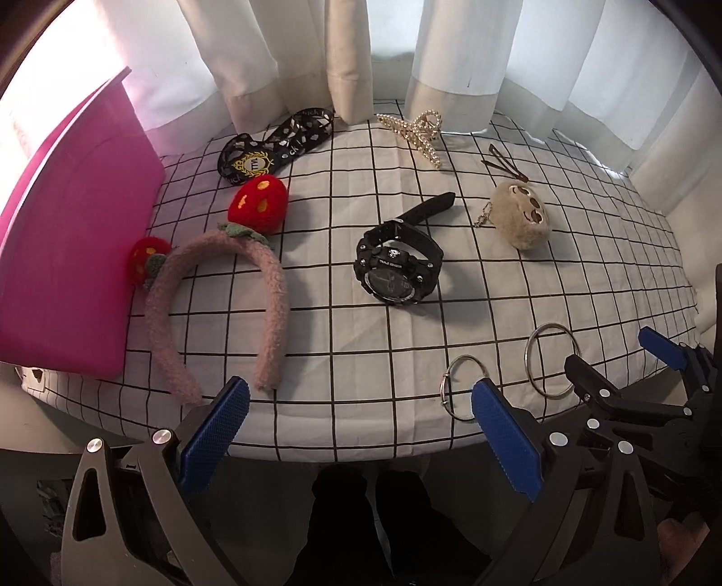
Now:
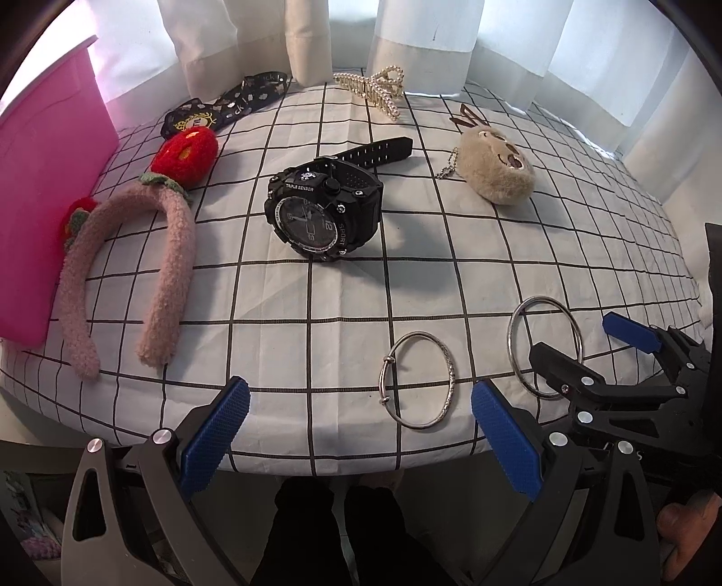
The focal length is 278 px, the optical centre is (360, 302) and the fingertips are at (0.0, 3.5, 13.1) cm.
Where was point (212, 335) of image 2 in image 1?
[315, 364]
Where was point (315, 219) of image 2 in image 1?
[396, 280]
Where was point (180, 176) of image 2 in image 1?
[263, 228]
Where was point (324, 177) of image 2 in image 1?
[407, 255]
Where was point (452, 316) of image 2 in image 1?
[487, 342]
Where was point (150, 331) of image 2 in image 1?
[267, 366]
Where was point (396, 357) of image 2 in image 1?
[450, 373]
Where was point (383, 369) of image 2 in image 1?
[443, 382]
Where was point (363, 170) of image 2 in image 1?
[424, 233]
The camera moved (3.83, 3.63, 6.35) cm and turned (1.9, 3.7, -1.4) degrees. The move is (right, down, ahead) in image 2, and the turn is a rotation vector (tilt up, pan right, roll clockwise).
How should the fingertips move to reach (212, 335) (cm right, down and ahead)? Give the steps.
Same point in image 1: (315, 364)
Lens distortion: too large to triangulate
Depth by eye ~ 15.0 cm
Right of the camera ~ -9.0 cm
Down from the camera ~ 2.0 cm
Offset = (right, down, depth) - fingertips = (-9.0, 2.0, 15.0) - (0.0, 3.5, 13.1) = (-9.0, -1.5, 1.9) cm
Between the fingers? no
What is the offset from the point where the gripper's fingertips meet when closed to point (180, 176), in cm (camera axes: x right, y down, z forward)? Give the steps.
Same point in image 1: (263, 228)
Lens distortion: too large to triangulate
Depth by eye ~ 16.5 cm
Right of the camera ~ -14.0 cm
Down from the camera ~ -9.8 cm
Offset = (right, down, depth) - fingertips = (-14.0, -9.8, 16.5) - (0.0, 3.5, 13.1) = (-14.0, -13.3, 3.4) cm
Between the fingers? no
